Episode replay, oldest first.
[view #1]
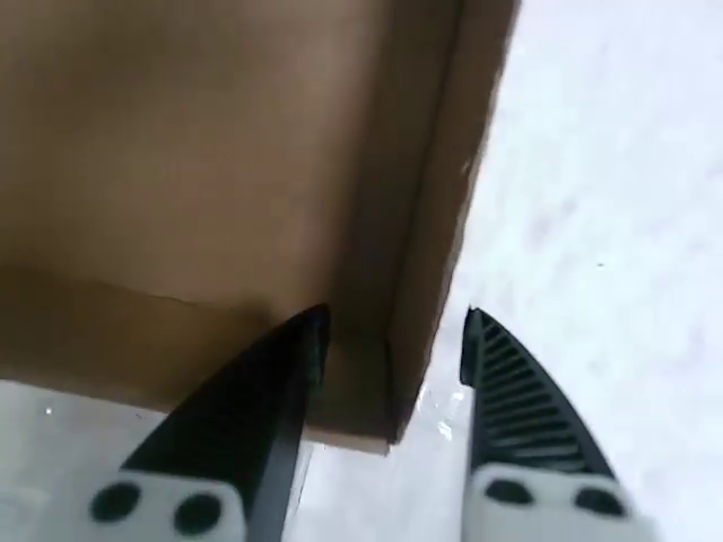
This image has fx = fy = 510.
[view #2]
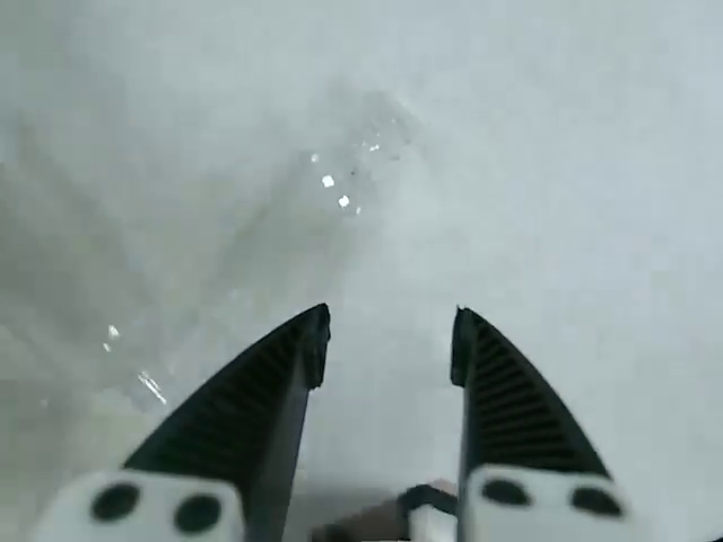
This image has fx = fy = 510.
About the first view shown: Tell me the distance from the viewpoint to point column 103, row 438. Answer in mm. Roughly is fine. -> 179 mm
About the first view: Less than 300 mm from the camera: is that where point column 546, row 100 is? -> yes
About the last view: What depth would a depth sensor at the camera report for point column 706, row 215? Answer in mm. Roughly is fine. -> 178 mm
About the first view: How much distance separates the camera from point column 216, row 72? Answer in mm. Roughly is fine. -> 153 mm
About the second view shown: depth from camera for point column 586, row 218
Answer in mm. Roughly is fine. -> 181 mm
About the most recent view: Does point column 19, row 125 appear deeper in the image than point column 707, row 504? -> no
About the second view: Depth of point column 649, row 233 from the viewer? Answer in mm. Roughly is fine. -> 182 mm
